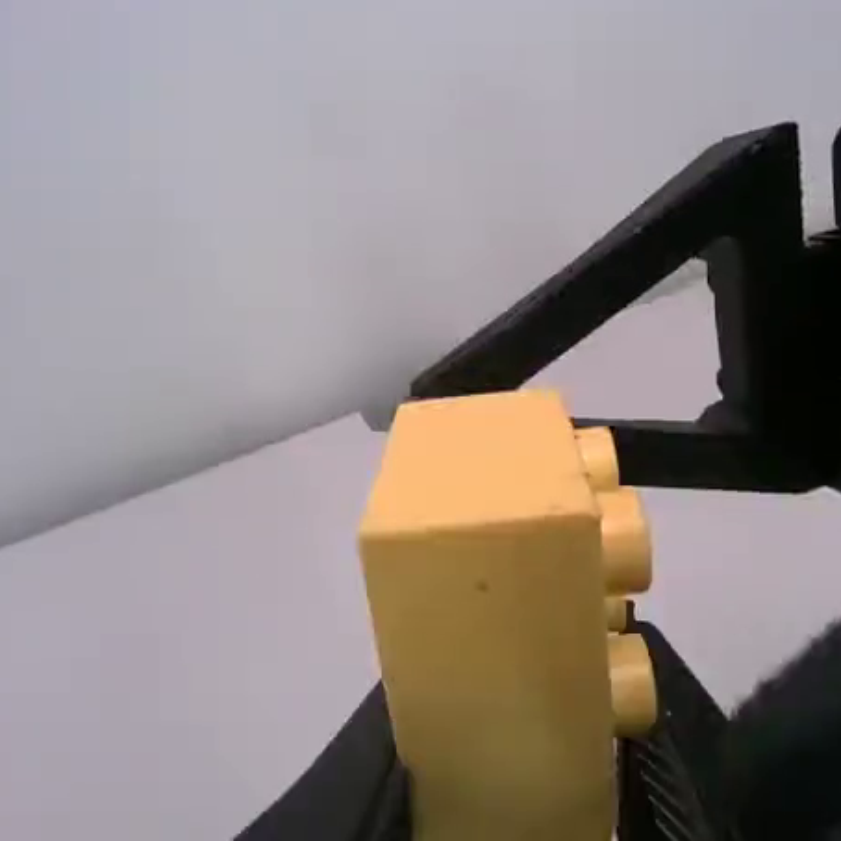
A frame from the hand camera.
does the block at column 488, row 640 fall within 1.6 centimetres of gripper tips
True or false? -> False
